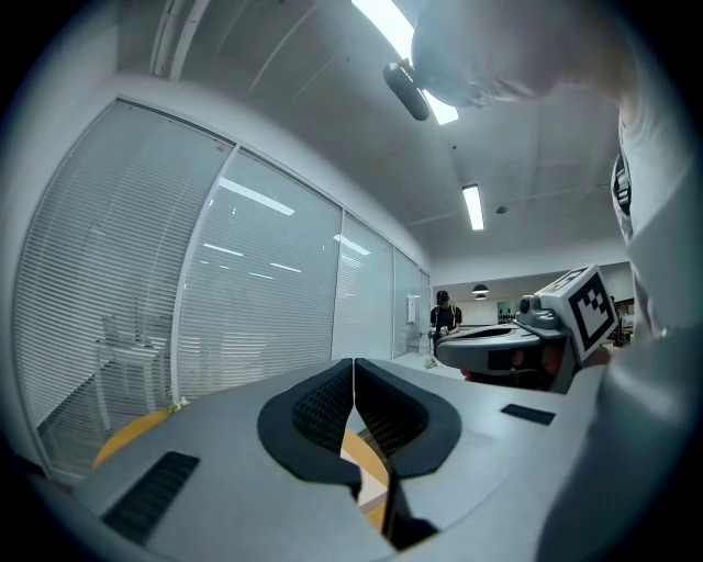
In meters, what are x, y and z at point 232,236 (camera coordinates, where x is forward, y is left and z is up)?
(0.888, 0.744, 0.277)

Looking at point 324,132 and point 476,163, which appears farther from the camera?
point 476,163

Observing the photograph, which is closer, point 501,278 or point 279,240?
point 279,240

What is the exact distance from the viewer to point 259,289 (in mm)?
1002

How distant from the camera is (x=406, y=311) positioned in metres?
2.699

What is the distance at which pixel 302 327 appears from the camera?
1.209 m

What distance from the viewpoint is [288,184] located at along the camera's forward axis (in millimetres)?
1237

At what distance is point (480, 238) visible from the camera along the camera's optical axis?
3666 millimetres

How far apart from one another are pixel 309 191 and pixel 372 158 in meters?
1.716

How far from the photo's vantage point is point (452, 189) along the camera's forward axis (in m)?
2.744

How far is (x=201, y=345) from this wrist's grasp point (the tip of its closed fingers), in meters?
1.052

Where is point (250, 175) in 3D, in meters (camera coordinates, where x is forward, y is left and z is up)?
(0.985, 0.737, 0.778)

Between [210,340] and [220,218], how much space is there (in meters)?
0.724

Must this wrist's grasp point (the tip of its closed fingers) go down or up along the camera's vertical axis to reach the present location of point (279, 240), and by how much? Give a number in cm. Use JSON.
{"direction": "up", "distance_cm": 34.8}

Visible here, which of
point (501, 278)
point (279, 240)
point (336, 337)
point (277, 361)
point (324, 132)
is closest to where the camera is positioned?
point (277, 361)

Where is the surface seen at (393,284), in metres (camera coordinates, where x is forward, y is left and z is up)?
(2.417, -0.627, -0.061)

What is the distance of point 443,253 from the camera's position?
13.672ft

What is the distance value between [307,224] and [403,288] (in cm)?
192.9

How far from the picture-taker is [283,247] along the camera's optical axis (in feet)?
3.842

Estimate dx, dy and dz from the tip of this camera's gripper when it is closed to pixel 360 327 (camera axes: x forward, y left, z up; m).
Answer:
(1.617, -0.091, -0.448)

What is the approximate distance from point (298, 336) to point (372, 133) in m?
2.799

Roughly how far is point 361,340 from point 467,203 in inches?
96.94

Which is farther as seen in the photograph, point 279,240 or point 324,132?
point 324,132

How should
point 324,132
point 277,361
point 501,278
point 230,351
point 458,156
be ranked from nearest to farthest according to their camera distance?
point 230,351
point 277,361
point 324,132
point 458,156
point 501,278

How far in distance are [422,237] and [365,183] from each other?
8.019 ft

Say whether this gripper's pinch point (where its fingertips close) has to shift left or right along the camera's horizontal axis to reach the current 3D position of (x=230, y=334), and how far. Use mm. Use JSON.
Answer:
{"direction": "left", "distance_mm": 720}

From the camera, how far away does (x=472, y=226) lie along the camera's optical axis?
8.575 feet
